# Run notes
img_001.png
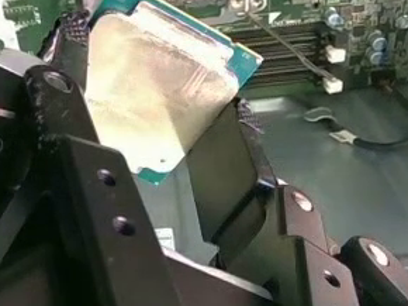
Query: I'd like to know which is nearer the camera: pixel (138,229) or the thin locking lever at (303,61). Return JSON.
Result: {"result": "pixel (138,229)"}
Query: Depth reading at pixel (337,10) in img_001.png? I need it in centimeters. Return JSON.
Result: {"result_cm": 32.2}
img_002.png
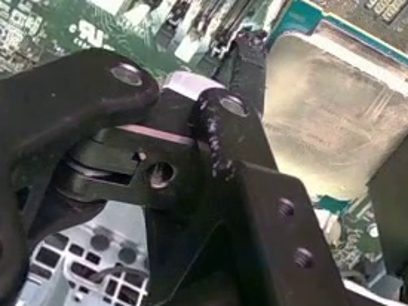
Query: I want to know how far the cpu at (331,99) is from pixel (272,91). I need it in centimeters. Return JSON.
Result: {"result_cm": 1.5}
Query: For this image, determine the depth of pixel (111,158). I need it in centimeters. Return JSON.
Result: {"result_cm": 10.4}
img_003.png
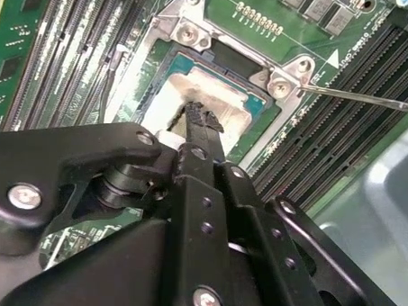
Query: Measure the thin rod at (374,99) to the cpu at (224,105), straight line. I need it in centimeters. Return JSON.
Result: {"result_cm": 6.0}
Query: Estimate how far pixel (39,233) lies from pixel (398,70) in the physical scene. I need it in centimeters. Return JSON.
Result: {"result_cm": 15.9}
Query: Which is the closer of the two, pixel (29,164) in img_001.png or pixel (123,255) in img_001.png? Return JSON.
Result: {"result": "pixel (123,255) in img_001.png"}
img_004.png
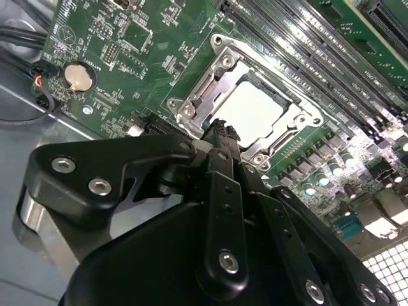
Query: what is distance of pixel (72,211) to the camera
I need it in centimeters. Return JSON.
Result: {"result_cm": 6.6}
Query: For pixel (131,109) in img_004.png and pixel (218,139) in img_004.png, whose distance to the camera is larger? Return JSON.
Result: {"result": "pixel (131,109) in img_004.png"}
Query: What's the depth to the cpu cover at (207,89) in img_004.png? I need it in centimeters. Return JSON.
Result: {"result_cm": 17.7}
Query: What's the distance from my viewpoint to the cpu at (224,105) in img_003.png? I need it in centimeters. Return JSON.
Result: {"result_cm": 15.8}
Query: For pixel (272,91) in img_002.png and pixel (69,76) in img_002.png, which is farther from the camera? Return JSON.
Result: {"result": "pixel (272,91) in img_002.png"}
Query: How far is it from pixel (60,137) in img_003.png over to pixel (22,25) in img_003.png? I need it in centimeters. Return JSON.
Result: {"result_cm": 6.5}
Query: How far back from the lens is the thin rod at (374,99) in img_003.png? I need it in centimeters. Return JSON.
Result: {"result_cm": 12.0}
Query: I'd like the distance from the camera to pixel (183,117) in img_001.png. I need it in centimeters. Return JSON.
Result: {"result_cm": 15.3}
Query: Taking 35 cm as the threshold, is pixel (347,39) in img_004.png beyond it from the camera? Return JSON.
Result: {"result": false}
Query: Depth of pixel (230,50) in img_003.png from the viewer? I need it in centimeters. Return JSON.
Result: {"result_cm": 15.1}
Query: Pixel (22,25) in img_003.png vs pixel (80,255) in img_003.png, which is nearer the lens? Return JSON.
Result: {"result": "pixel (80,255) in img_003.png"}
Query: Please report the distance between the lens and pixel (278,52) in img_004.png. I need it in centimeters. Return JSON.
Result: {"result_cm": 16.3}
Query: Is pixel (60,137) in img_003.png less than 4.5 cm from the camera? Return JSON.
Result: {"result": false}
